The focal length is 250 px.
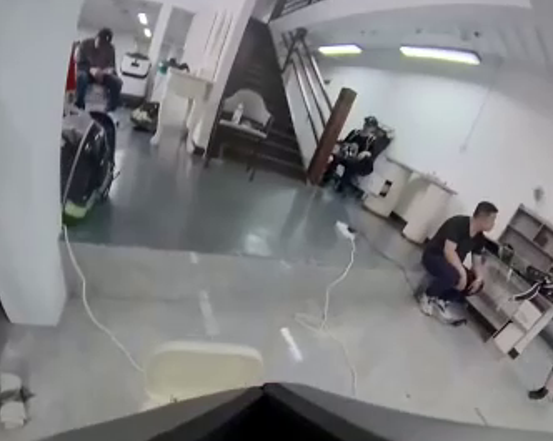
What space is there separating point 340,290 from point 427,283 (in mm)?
1048

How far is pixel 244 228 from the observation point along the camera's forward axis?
1.364 m

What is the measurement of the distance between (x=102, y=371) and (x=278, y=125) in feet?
11.006

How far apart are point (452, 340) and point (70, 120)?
2.813m

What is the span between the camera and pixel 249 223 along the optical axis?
1.449m

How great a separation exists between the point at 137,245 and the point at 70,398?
1.971 ft

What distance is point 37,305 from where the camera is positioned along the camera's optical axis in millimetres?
639

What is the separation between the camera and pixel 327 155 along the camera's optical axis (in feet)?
9.909

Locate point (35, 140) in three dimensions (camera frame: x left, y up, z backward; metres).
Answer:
(0.655, 0.253, -0.522)

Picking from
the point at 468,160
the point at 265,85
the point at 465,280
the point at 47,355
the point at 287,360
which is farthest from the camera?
the point at 265,85

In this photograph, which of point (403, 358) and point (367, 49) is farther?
point (367, 49)

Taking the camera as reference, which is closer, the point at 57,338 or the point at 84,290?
the point at 57,338

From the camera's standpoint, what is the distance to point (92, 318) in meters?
0.798

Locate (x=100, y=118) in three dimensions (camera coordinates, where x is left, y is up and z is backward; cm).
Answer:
(91.8, 57.9, -114.5)

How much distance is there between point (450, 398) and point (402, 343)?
456mm

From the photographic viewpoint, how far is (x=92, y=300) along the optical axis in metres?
0.874

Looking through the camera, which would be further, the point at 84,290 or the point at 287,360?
the point at 287,360

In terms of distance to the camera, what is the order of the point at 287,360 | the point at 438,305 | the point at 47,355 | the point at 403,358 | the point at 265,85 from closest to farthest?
the point at 47,355, the point at 287,360, the point at 403,358, the point at 438,305, the point at 265,85

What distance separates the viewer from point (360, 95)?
13.583 ft

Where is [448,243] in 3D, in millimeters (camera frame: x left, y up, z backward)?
(-1419, -151, -1867)

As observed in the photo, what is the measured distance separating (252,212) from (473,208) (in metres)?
2.500

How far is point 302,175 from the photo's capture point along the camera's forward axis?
3163 mm

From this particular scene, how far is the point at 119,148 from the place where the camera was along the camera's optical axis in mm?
1838
